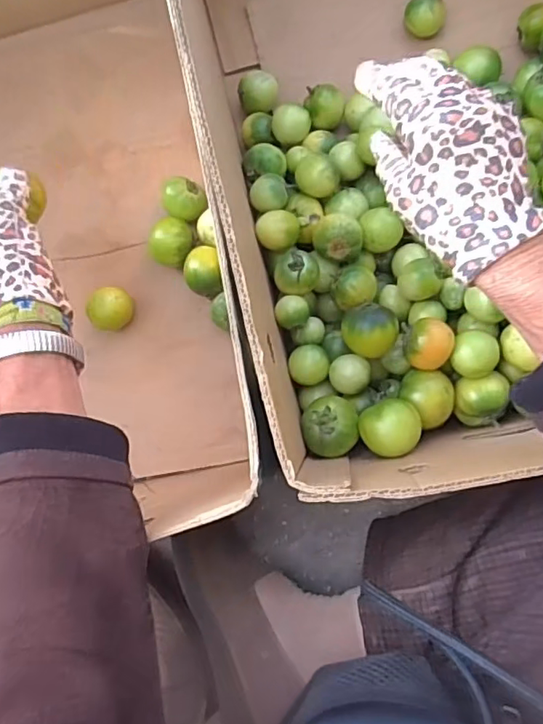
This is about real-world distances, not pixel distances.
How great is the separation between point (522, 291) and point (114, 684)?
28.2 centimetres

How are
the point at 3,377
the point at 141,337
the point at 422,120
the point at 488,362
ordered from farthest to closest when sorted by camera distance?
the point at 141,337 > the point at 488,362 > the point at 3,377 > the point at 422,120

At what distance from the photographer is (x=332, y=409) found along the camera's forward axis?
43.2 cm

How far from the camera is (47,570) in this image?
291mm

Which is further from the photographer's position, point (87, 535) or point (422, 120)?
point (87, 535)

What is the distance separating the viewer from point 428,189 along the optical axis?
0.292 meters

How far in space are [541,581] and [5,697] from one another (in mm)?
314

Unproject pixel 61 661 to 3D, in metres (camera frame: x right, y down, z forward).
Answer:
(-0.099, 0.141, 0.263)

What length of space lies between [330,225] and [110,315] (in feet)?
0.758

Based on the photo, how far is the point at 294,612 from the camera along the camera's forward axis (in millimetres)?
446

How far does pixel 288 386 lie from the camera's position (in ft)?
1.501

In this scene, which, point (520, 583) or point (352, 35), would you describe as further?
point (352, 35)

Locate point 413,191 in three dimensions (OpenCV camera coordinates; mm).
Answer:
(79, -95, 301)

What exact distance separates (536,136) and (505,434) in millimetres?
248

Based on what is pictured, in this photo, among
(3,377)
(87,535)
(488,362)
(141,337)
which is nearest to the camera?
(87,535)

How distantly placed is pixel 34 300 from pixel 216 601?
27.9cm

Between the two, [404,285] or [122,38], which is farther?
[122,38]

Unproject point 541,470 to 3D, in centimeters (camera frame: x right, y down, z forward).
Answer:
(15.4, 6.2, 31.2)

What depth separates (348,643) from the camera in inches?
16.56

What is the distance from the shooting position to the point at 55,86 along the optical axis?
0.599 metres

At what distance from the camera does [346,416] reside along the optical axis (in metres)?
0.430

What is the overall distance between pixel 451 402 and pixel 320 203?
209 mm

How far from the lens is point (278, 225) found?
46.0cm
